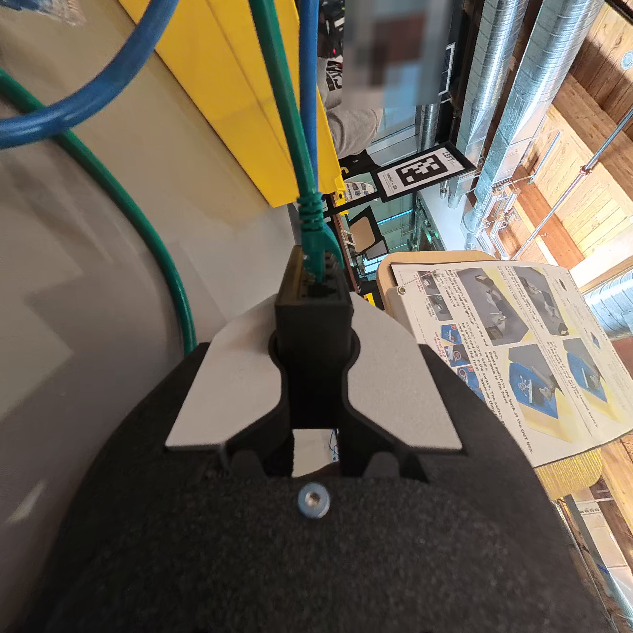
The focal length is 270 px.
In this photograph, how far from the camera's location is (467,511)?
4.8cm

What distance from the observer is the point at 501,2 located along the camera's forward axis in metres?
2.550

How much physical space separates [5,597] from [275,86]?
0.435ft

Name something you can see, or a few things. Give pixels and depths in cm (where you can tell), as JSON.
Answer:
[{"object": "green cord", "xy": [310, 236]}, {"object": "black switch", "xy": [313, 328], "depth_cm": 8.2}, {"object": "blue cord", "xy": [308, 85]}]

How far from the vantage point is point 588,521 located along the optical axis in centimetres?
374.0

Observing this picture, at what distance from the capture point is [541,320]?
1.349ft

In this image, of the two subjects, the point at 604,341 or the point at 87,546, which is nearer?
the point at 87,546

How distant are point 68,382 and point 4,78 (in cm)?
10.0

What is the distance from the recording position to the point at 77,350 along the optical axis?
0.087 metres

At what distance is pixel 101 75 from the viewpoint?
3.30 inches

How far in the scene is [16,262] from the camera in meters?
0.078

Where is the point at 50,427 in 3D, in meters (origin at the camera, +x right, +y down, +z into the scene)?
(-0.075, 0.031, 0.075)

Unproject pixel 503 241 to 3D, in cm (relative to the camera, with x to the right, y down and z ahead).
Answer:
(350.0, -139.9, 497.7)

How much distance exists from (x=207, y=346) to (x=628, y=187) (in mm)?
3839

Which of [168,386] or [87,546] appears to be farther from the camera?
[168,386]

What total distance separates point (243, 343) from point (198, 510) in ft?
0.170

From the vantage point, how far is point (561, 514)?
182.68 inches

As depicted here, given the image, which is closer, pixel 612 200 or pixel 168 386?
pixel 168 386
